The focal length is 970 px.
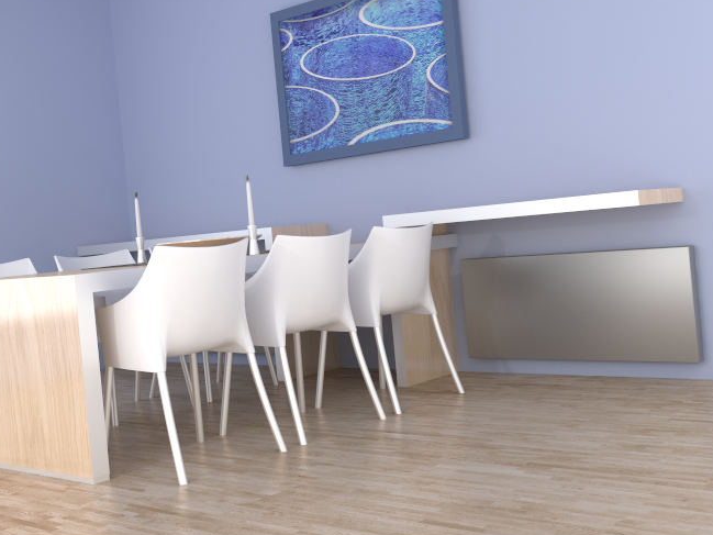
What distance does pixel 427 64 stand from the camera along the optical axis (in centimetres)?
500

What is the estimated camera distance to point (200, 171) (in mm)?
6271

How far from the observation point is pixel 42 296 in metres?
3.40

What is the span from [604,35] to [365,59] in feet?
4.39

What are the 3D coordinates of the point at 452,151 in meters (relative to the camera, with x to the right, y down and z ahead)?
(0.49, -0.60, 5.04)

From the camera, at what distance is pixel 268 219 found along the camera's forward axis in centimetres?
592

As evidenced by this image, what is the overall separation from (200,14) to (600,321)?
3247 millimetres

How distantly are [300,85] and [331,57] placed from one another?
0.89 feet

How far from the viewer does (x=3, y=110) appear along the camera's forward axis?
238 inches

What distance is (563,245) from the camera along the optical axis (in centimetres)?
469

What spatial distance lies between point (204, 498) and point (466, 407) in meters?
1.47

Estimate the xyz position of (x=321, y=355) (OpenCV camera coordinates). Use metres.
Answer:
(-0.16, 0.39, 4.39)

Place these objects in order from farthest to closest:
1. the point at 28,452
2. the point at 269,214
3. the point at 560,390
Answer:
the point at 269,214
the point at 560,390
the point at 28,452

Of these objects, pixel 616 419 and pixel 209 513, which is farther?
pixel 616 419

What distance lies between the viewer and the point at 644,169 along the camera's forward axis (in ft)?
14.5

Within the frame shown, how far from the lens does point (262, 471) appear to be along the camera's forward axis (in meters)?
3.29

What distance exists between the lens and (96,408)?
3.31 m

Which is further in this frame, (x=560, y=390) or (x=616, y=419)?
(x=560, y=390)

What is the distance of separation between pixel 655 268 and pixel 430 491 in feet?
6.35

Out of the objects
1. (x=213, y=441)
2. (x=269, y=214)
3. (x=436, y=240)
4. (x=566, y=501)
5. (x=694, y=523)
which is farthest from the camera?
(x=269, y=214)

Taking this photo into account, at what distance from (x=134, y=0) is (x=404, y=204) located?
265cm

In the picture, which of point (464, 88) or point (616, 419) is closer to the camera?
point (616, 419)

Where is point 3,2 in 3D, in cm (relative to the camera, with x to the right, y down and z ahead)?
(-225, -169, 608)
